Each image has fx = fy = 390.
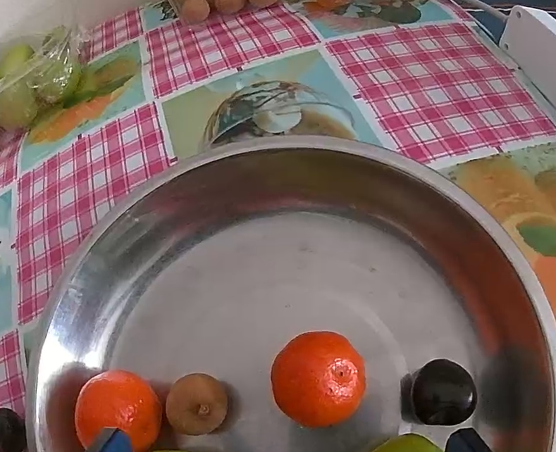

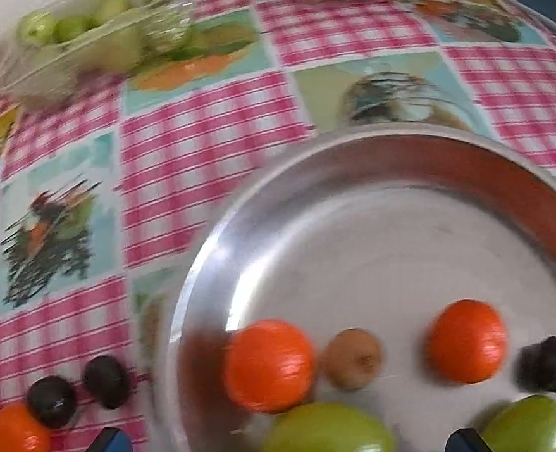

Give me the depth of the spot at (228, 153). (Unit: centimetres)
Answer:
24.3
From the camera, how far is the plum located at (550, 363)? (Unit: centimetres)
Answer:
14.1
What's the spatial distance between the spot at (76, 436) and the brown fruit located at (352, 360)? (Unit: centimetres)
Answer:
15.9
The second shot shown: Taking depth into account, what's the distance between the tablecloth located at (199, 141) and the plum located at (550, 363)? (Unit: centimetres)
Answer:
24.0
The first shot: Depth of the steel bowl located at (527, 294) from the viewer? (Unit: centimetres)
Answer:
13.2
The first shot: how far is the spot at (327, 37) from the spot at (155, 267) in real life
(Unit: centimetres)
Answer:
20.6
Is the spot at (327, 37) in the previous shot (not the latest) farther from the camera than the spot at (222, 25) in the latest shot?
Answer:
no
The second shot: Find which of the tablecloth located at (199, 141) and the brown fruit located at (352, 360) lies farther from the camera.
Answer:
tablecloth
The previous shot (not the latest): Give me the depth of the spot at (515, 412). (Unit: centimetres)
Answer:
12.6
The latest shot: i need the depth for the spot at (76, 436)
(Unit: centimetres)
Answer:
17.4
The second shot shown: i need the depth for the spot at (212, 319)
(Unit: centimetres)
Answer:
17.7
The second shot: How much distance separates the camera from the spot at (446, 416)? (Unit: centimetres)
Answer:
15.4
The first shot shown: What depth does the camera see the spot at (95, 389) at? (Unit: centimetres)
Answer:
14.0
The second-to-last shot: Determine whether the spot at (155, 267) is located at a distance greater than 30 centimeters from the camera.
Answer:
no
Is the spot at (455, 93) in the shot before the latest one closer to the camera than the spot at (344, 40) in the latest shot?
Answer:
yes
